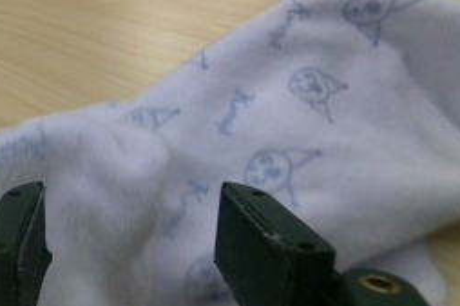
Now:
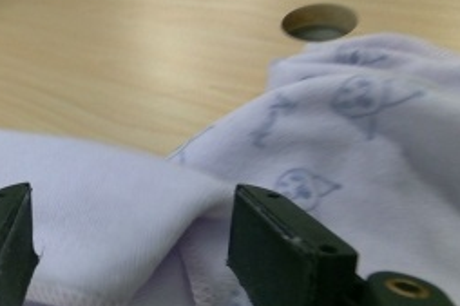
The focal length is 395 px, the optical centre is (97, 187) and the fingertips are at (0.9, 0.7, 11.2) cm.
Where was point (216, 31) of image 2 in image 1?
out of view
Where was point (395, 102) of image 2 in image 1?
[402, 5]
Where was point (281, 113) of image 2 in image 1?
[296, 18]
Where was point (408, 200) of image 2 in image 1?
[405, 101]
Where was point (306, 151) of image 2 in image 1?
[318, 53]
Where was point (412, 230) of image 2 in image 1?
[409, 126]
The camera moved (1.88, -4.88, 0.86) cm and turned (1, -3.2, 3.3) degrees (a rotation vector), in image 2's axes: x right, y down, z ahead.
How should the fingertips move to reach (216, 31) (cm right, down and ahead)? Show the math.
Same point in image 1: out of view, so can't triangulate
Depth by eye ≈ 31.4 cm
Right of the camera = (x − centre x) × depth ÷ focal length = (216 − 97) × 31.4 ÷ 395 = 9.5 cm
Down from the camera = (y − centre y) × depth ÷ focal length = (31 − 187) × 31.4 ÷ 395 = -12.4 cm
Offset = (right, down, depth) − fingertips = (9.5, -12.4, 31.4) − (0.9, 0.7, 11.2) = (8.6, -13.1, 20.2) cm
Between the fingers? no
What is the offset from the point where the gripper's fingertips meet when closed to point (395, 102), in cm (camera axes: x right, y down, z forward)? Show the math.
Same point in image 1: (402, 5)
Lens distortion: small
With the camera's turn undone = (402, 5) rotated by (-1, 3.2, -3.3) degrees = (425, -13)
Shift in y = -13 − 102 = -115 px
Pixels from centre = -13 − 187 = -200 px
Depth = (focal length × move down − pixels from centre × move ahead) ÷ shift = (395 × (-4.88) − (-200) × 0.86) ÷ (-115) = (-1927.6 − (-172)) ÷ (-115) = -1755.6 ÷ (-115) = 15.3 cm
Right of the camera ≈ 11.7 cm
Down from the camera ≈ -3.4 cm
Offset = (right, down, depth) − fingertips = (11.7, -3.4, 15.3) − (0.9, 0.7, 11.2) = (10.8, -4.1, 4.1) cm
Between the fingers? no
